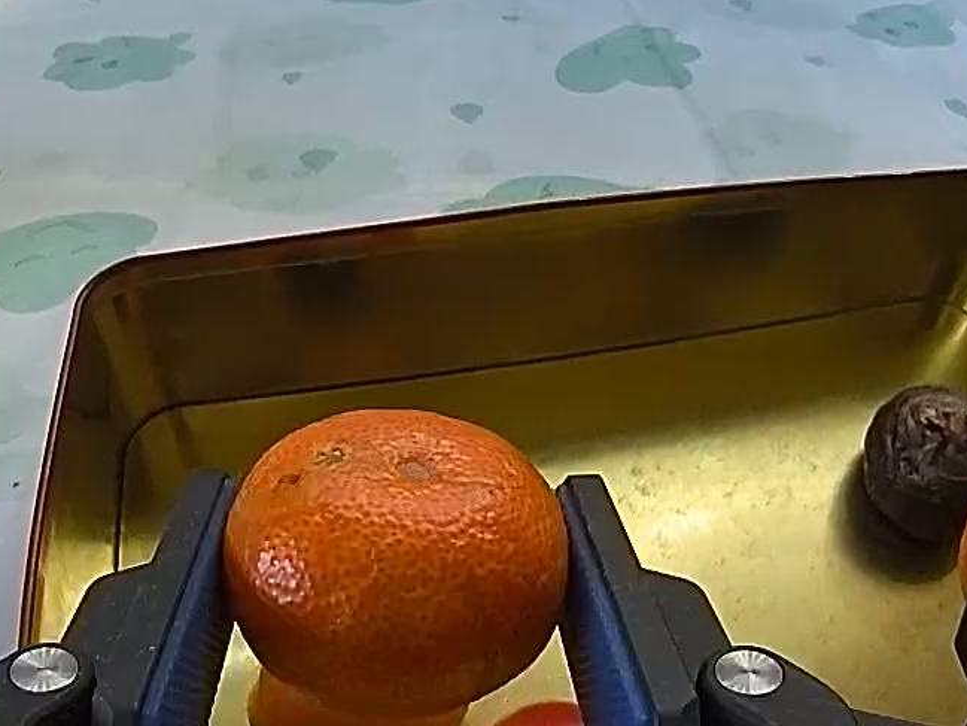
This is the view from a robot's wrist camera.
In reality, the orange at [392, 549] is 3.9 centimeters wide.
